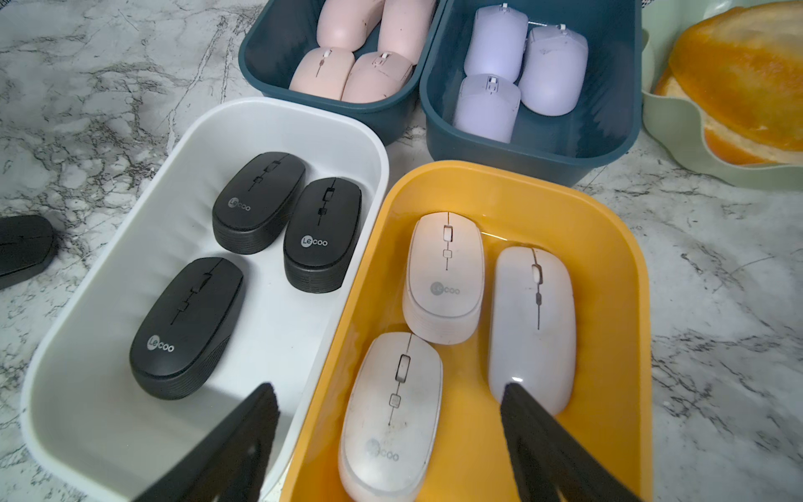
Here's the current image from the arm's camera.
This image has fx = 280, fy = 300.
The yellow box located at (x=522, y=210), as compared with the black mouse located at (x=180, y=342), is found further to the right in the image.
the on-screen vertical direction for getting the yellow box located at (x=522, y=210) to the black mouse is down
